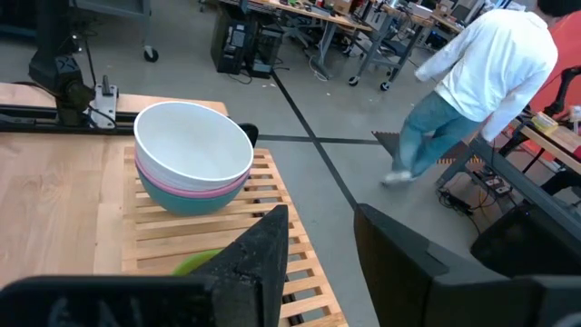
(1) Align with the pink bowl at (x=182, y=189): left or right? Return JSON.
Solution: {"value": "left"}
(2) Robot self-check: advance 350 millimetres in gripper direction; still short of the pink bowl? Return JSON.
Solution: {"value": false}
